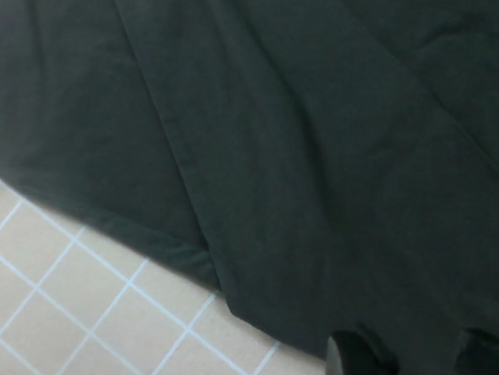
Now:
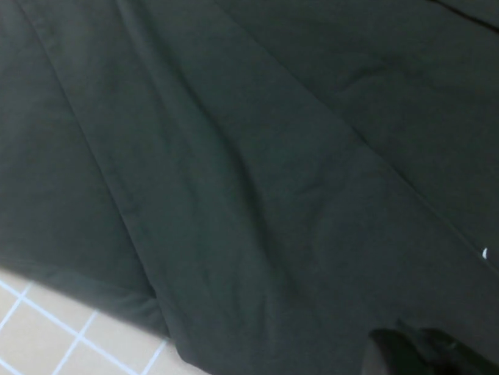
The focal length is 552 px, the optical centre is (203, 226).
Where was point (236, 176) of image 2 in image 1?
[299, 131]
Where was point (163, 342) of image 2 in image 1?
[212, 295]
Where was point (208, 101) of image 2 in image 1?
[275, 52]
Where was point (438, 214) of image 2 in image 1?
out of view
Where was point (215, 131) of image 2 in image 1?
[279, 84]
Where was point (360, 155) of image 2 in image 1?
[433, 117]
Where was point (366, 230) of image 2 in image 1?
[433, 196]
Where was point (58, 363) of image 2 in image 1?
[108, 306]
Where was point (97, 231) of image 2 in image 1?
[152, 179]
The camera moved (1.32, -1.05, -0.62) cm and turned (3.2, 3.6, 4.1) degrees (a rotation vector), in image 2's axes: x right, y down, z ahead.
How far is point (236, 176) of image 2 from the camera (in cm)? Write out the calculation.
Match in image 1: (299, 131)
Lens distortion: small
Without the rotation = (299, 131) rotated by (-3.2, -3.6, -4.1) degrees = (257, 158)
Shift in x = 257 - 236 = 21 px
Pixels from centre = 257 - 203 = 54 px
Depth = (focal length × move right - pixels from centre × move ahead) / shift = (552 × 1.32 - 54 × (-0.62)) / 21 = (728.64 - (-33.48)) / 21 = 762.12 / 21 = 36.3 cm
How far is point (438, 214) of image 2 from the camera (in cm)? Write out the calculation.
Match in image 1: out of view, so can't triangulate
Depth by eye ≈ 34.6 cm
